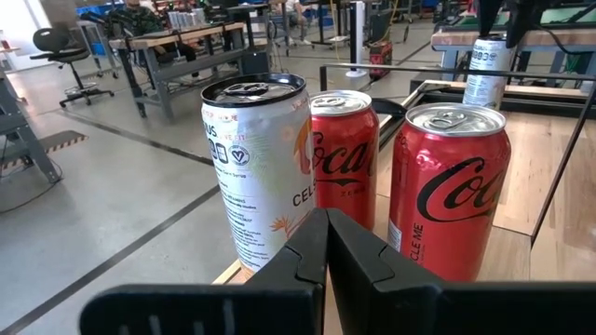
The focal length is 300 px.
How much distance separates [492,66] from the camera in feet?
1.515

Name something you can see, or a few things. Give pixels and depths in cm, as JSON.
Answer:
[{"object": "white can", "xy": [256, 167], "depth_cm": 14.8}]

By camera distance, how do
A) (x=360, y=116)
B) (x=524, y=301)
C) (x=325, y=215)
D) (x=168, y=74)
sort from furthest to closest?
(x=168, y=74), (x=360, y=116), (x=325, y=215), (x=524, y=301)

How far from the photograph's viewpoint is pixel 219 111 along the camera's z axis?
0.140 meters

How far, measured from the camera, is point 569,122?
52.9 centimetres

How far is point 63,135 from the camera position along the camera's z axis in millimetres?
3248

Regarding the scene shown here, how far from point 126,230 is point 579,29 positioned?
8.007 feet

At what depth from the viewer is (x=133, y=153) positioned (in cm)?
269.1

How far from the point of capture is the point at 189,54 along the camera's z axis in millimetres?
3301

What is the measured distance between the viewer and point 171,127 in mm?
3160

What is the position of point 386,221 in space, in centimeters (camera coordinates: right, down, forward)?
(8.2, 4.9, 28.4)

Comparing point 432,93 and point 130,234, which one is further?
point 130,234

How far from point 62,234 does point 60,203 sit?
0.426m

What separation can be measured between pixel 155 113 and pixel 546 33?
11.861 ft

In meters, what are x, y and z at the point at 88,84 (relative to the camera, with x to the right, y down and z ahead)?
(-3.446, -1.400, 4.856)

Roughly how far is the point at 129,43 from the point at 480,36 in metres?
3.386

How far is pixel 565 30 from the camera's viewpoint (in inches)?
50.38

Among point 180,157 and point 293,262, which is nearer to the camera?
point 293,262
